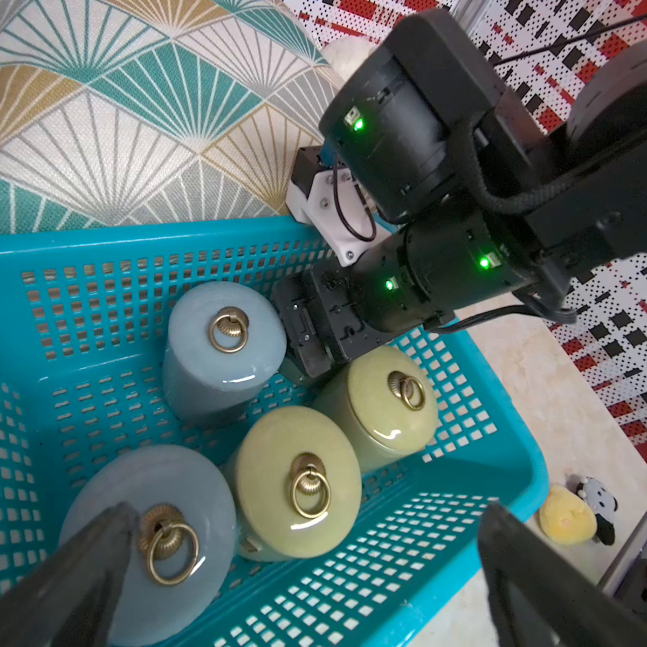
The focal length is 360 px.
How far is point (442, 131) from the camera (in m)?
0.154
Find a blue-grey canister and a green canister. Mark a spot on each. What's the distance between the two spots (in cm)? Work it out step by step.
Blue-grey canister: at (226, 333), depth ~ 23.5 cm
Green canister: at (290, 470), depth ~ 20.7 cm
Offset in the image plane ~ 8.4 cm
Depth offset = 23.5 - 20.7 = 2.8 cm
Total distance = sqrt(offset in the image plane**2 + depth offset**2) = sqrt(8.4**2 + 2.8**2) = 8.9 cm
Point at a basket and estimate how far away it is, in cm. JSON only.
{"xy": [17, 392], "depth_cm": 24.4}
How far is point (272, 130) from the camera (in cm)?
28.4
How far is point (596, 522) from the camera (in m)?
0.389
